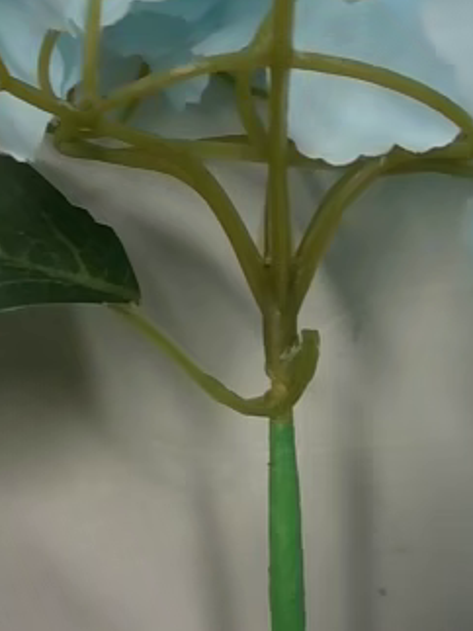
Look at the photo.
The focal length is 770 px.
The range from the camera to point column 243, row 549 is 12.7 centimeters.
The Euclidean distance from point column 419, row 463 to point column 0, row 122 measures 8.9 centimeters.
The distance separating point column 63, row 565 and point column 243, row 549 is roughly 2.9 centimeters.
The distance from point column 448, row 501 to point column 425, row 477 is 0.5 centimeters.
Point column 63, row 565 sits 12.7 centimeters from the camera.
